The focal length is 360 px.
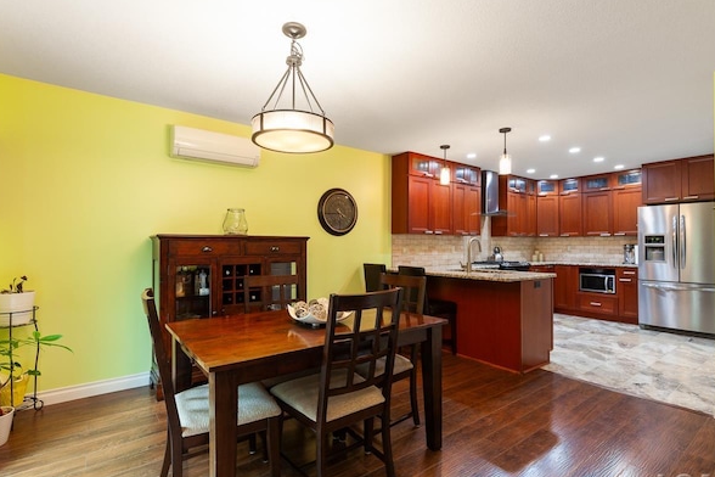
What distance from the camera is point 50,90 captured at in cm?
282

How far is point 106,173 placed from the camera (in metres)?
3.03

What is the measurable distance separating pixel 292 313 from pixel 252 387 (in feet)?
1.50

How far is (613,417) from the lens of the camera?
260cm

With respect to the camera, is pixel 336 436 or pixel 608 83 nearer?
pixel 336 436

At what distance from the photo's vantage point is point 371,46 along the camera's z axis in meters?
2.31

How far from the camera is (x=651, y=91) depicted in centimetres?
297

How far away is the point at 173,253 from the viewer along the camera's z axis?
289 centimetres

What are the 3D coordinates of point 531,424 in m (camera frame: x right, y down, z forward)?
(1.21, 1.29, 2.51)

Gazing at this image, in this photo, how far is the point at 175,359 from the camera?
2.02 metres

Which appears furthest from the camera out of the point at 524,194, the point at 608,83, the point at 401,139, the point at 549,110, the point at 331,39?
the point at 524,194

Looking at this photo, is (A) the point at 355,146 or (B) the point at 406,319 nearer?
(B) the point at 406,319

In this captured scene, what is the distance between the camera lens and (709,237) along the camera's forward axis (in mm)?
4708

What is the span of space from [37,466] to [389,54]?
3.23 m

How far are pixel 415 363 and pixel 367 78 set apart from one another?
2086mm

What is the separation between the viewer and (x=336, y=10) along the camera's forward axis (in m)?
1.96

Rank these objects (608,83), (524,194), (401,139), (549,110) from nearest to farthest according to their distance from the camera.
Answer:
(608,83) → (549,110) → (401,139) → (524,194)

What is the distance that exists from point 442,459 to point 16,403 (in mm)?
2946

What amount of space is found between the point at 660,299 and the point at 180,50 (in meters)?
6.43

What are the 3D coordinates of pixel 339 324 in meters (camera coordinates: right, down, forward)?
(-0.10, 0.49, 2.06)

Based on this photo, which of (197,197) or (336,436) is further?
(197,197)

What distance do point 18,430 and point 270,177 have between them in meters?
2.82

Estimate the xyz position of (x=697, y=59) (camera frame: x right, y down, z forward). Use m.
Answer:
(2.27, -1.20, 2.46)
